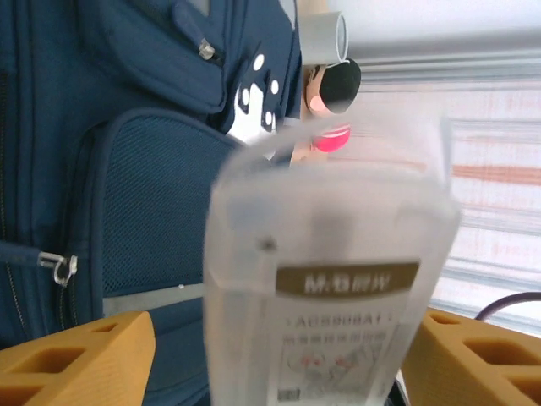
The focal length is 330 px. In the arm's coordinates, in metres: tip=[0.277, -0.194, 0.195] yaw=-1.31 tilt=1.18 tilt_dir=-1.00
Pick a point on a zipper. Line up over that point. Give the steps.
Zipper: pixel (21, 320)
Where the gripper would land: (49, 267)
Offset right in the image ~ -0.005 m
Offset up in the image ~ -0.025 m
Image right, in the arm's axes = (cos(yaw), sin(yaw)) = (cos(-1.31), sin(-1.31)) = (0.258, -0.966)
Image up, in the arm's axes = (-sin(yaw), cos(yaw)) = (0.966, 0.258)
Move = offset right * image right + offset up * image up = -0.005 * (0.258, -0.966) + (-0.025) * (0.966, 0.258) = (-0.025, -0.002) m
Goal = tip + move = (0.277, -0.194) + (-0.025, -0.002) = (0.252, -0.196) m
Distance to move = sqrt((-0.025)**2 + (-0.002)**2) = 0.025 m
Lined up before the move (within 0.02 m)? 0.025 >= 0.02, so no
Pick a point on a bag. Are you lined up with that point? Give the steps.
Bag: pixel (130, 96)
Where the gripper would land: (49, 267)
Offset right in the image ~ 0.056 m
Offset up in the image ~ 0.074 m
Image right, in the arm's axes = (cos(yaw), sin(yaw)) = (cos(-1.31), sin(-1.31)) = (0.258, -0.966)
Image up, in the arm's axes = (-sin(yaw), cos(yaw)) = (0.966, 0.258)
Move = offset right * image right + offset up * image up = 0.056 * (0.258, -0.966) + 0.074 * (0.966, 0.258) = (0.086, -0.035) m
Goal = tip + move = (0.277, -0.194) + (0.086, -0.035) = (0.363, -0.229) m
Distance to move = sqrt(0.086**2 + (-0.035)**2) = 0.093 m
Lined up (within 0.02 m)? 0.093 >= 0.02, so no
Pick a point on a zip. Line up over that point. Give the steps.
Zip: pixel (184, 30)
Where the gripper would land: (49, 267)
Offset right in the image ~ 0.098 m
Offset up in the image ~ 0.119 m
Image right, in the arm's axes = (cos(yaw), sin(yaw)) = (cos(-1.31), sin(-1.31)) = (0.258, -0.966)
Image up, in the arm's axes = (-sin(yaw), cos(yaw)) = (0.966, 0.258)
Move = offset right * image right + offset up * image up = 0.098 * (0.258, -0.966) + 0.119 * (0.966, 0.258) = (0.140, -0.064) m
Goal = tip + move = (0.277, -0.194) + (0.140, -0.064) = (0.417, -0.258) m
Distance to move = sqrt(0.140**2 + (-0.064)**2) = 0.154 m
Lined up before the move (within 0.02 m)? 0.154 >= 0.02, so no
